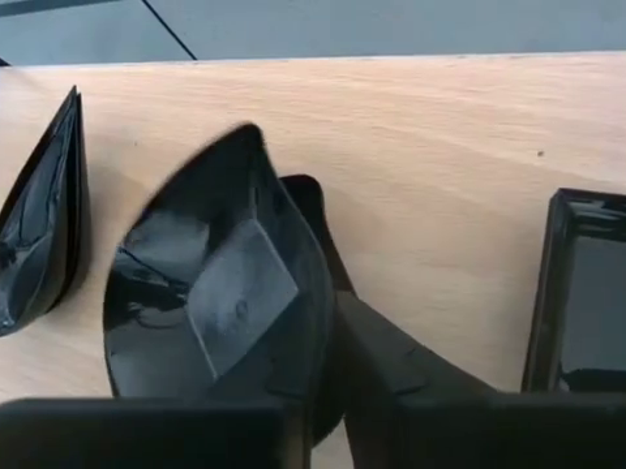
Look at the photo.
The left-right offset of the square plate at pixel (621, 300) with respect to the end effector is 3.0 inches to the right.
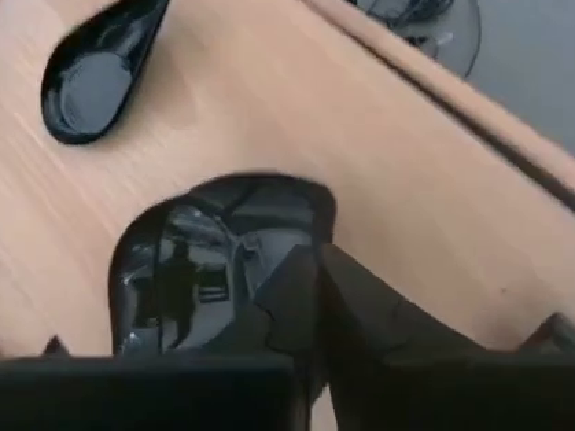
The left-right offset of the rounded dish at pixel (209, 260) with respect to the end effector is 1.3 inches to the left.
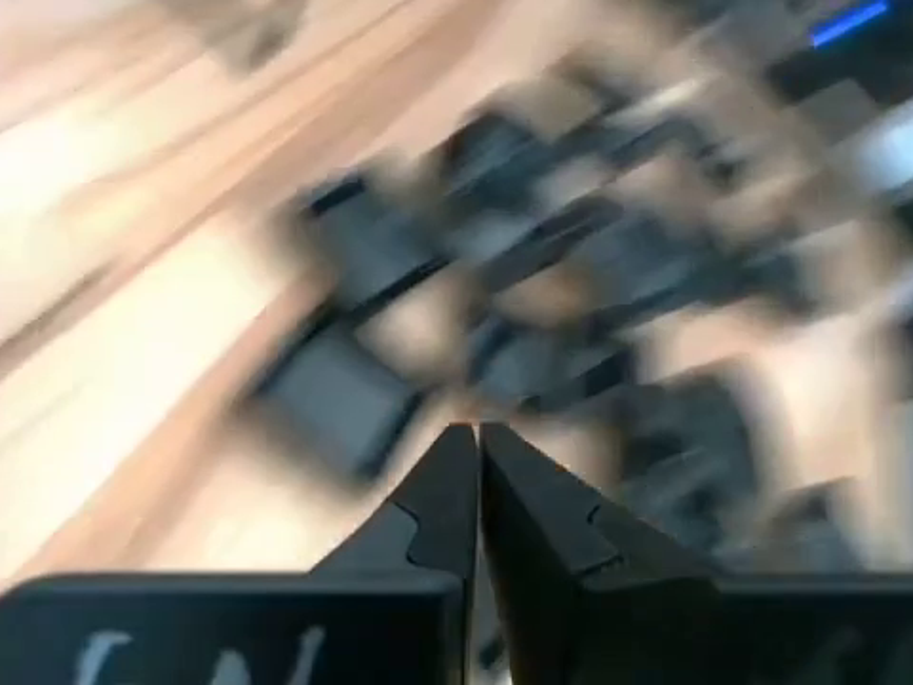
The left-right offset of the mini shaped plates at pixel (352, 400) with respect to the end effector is 1.5 inches to the left.
